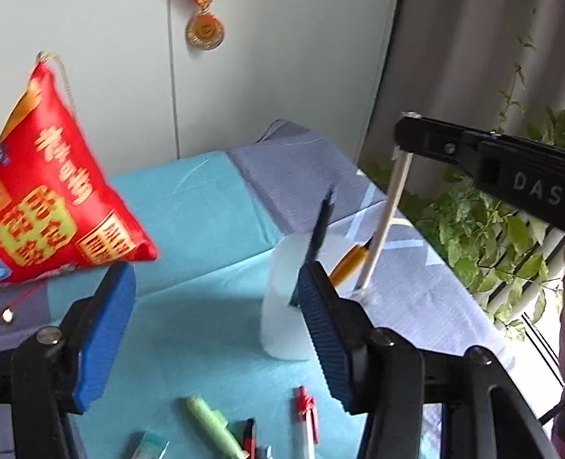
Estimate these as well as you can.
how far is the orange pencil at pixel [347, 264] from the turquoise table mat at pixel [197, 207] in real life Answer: The distance is about 0.206 metres.
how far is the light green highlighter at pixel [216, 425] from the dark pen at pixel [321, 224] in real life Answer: The distance is about 0.171 metres.
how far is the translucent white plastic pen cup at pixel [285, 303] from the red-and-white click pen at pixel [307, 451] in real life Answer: The distance is about 0.131 metres.
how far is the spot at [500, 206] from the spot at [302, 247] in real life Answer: The distance is about 0.536 metres.
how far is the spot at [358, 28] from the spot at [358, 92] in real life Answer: The distance is about 0.179 metres.
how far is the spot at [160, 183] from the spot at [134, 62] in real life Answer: The distance is about 0.245 metres.
